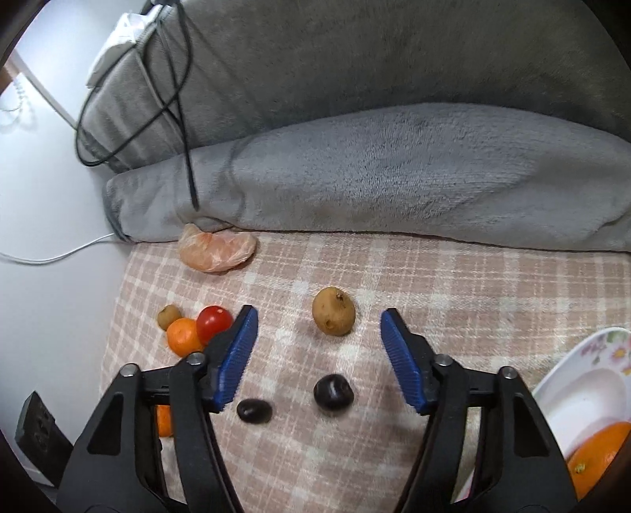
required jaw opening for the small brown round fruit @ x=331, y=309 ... 2.6 centimeters
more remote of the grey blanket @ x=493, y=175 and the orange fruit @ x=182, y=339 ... the orange fruit
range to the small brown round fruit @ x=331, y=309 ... 13.6 centimeters
